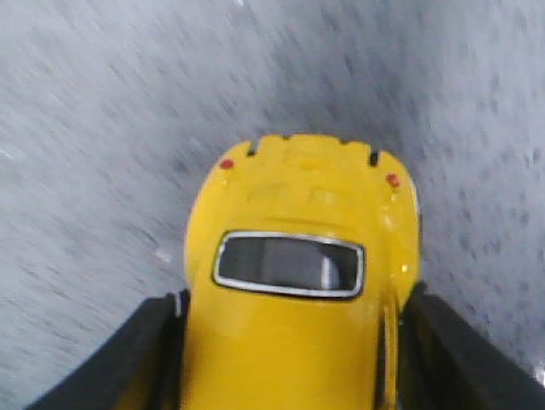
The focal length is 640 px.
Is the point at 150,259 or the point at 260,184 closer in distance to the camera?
the point at 260,184

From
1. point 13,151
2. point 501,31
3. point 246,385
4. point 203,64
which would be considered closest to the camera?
point 246,385

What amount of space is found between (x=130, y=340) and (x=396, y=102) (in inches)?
4.38

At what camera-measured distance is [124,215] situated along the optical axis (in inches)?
8.46

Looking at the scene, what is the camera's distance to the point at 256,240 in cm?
11.3

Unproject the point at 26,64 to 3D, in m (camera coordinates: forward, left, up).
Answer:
(0.220, 0.084, 0.048)

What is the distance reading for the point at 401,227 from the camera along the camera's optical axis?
0.395 ft

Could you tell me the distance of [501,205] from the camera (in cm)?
17.6

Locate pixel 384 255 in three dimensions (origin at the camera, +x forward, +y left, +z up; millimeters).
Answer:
(115, -20, -9)

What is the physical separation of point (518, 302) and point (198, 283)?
104 millimetres

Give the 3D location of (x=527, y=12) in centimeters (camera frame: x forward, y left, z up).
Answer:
(16.8, -6.8, 5.1)

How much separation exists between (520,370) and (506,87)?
4.06 inches

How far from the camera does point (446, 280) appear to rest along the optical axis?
0.183 m

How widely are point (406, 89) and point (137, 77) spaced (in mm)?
87

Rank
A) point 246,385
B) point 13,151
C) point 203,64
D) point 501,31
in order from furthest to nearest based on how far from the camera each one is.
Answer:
point 13,151
point 203,64
point 501,31
point 246,385

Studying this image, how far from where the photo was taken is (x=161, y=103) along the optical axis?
206 millimetres

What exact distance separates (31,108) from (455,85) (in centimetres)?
14.1

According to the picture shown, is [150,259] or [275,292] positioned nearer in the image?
[275,292]

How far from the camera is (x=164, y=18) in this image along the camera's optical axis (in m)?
0.202

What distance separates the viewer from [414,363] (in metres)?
0.112

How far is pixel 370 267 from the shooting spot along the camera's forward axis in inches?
4.40

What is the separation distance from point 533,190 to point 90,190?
140mm

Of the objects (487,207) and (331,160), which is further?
(487,207)
